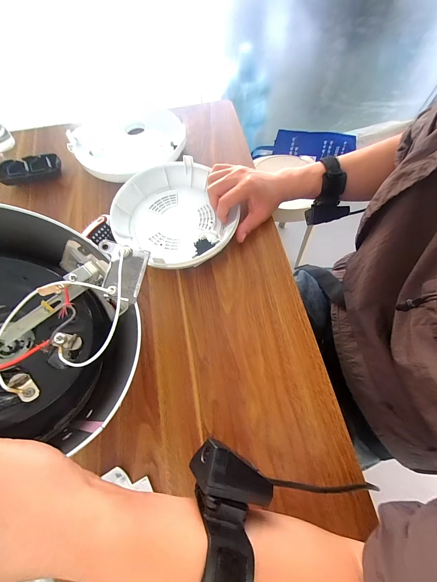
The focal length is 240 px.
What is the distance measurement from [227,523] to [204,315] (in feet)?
0.717

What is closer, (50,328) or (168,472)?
(50,328)

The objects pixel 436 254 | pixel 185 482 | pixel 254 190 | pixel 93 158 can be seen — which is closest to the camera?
pixel 436 254

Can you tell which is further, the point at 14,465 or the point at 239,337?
the point at 239,337

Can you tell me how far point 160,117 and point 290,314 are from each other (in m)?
0.499

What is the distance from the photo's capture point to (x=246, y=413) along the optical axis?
29.3cm

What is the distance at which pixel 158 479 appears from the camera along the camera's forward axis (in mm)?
271

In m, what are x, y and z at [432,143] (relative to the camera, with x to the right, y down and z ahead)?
(0.191, -0.132, 0.211)

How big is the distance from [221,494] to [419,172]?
322mm

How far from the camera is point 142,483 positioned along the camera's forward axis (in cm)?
26.3

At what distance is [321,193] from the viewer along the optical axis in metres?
0.399

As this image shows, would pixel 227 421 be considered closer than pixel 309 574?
No

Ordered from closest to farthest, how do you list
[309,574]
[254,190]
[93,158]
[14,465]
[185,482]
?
1. [14,465]
2. [309,574]
3. [185,482]
4. [254,190]
5. [93,158]

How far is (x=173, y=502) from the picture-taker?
0.588 feet

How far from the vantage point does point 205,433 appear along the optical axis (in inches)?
11.25

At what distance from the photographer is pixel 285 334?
1.082 ft

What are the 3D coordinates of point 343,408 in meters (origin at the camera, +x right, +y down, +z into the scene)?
(0.202, 0.190, 0.381)

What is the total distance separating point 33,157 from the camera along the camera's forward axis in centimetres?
45.8

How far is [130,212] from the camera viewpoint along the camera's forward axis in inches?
16.11

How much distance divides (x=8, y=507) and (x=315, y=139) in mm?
1723

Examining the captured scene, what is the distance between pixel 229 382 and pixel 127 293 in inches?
7.24

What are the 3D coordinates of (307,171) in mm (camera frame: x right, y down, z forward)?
(145, -195, 385)

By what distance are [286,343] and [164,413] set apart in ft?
0.606
